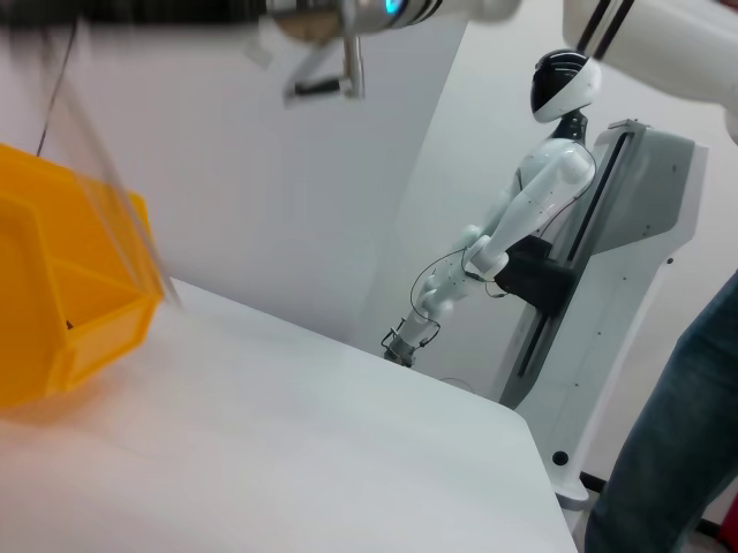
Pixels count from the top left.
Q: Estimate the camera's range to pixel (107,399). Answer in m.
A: approximately 0.448 m
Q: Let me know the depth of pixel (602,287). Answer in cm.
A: approximately 193.2 cm
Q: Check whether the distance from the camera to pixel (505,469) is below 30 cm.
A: nope
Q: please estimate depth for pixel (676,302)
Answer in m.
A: approximately 2.600 m
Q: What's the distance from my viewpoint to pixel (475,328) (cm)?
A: approximately 251.6 cm
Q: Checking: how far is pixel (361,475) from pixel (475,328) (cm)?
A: approximately 208.6 cm
